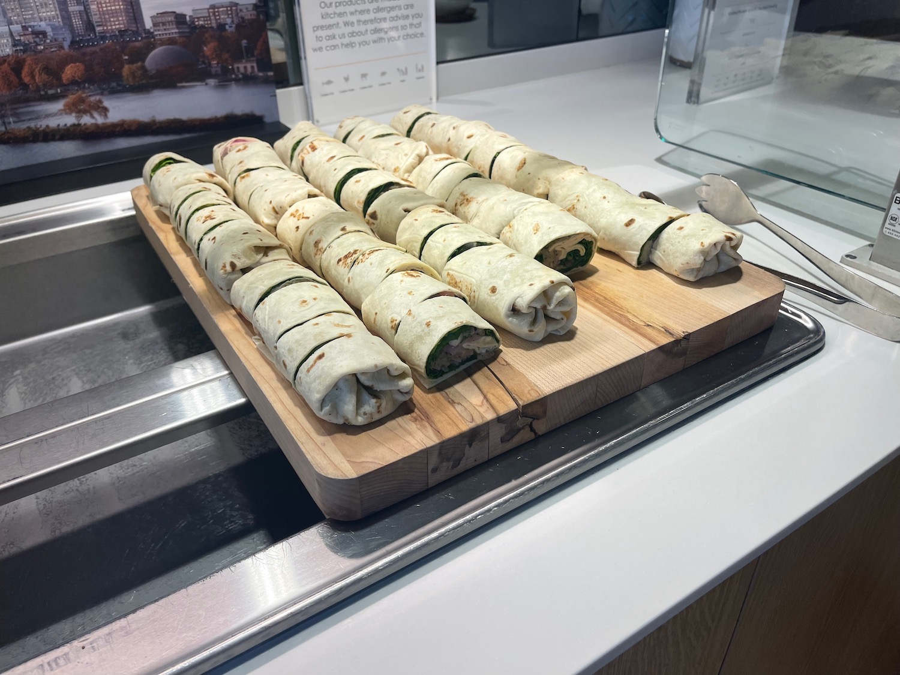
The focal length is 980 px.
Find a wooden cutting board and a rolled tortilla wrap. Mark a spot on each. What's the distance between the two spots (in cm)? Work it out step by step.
Wooden cutting board: at (482, 393), depth ≈ 71.6 cm
Rolled tortilla wrap: at (344, 372), depth ≈ 66.3 cm
Offset in the image plane ≈ 9.7 cm
Depth offset = 71.6 − 66.3 = 5.3 cm
Straight-line distance = √(offset in the image plane² + depth offset²) = √(9.7² + 5.3²) = 11.1 cm
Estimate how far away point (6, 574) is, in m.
0.750
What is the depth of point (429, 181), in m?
0.998
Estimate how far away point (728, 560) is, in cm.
64.3
